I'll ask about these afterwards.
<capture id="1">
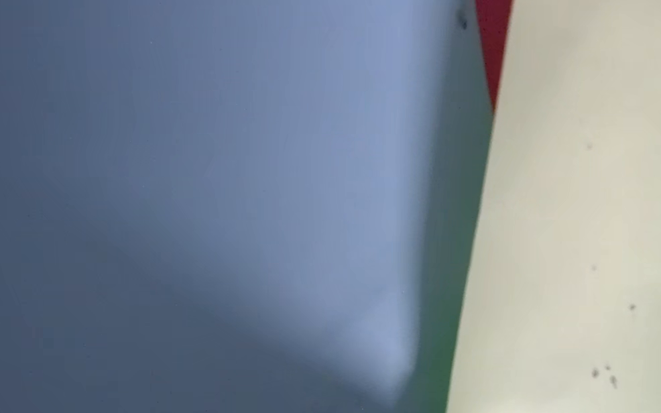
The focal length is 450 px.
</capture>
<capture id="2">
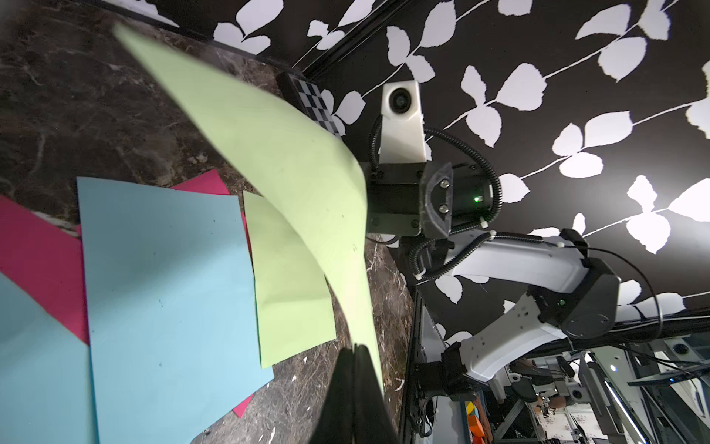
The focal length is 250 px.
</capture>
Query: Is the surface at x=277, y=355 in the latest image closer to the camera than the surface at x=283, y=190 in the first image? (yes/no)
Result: No.
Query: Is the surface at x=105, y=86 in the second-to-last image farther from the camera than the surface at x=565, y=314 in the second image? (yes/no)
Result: No.
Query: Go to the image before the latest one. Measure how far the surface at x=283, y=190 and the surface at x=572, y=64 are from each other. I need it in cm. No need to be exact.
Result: 6 centimeters.
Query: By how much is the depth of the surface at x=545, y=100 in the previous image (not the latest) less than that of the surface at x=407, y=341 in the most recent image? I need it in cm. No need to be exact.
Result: 56 centimeters.
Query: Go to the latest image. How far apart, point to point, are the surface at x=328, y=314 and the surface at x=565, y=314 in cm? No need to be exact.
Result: 33 centimeters.
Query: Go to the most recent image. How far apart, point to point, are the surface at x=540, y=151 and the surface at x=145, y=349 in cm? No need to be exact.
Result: 85 centimeters.
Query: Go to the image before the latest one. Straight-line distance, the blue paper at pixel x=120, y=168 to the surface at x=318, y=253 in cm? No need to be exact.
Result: 3 centimeters.
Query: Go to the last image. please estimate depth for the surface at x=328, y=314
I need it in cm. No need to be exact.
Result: 40 centimeters.
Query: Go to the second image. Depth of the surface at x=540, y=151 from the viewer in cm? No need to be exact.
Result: 65 centimeters.
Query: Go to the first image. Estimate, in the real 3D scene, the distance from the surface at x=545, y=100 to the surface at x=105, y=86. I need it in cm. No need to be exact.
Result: 7 centimeters.
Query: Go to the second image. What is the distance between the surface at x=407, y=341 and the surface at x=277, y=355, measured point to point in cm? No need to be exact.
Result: 44 centimeters.
